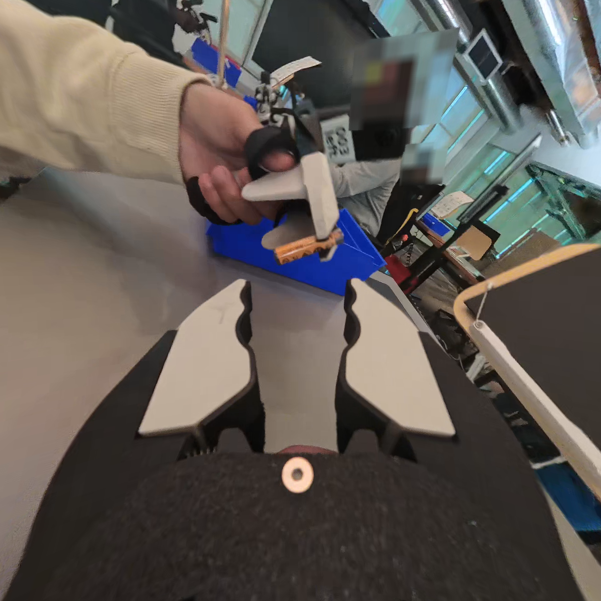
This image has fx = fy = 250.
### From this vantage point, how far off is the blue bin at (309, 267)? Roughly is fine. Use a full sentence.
In camera coordinates, the blue bin at (309, 267) has a depth of 0.4 m.

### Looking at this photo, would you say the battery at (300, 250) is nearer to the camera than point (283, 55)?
yes

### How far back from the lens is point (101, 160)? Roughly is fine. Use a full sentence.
In camera coordinates, point (101, 160) has a depth of 0.2 m.

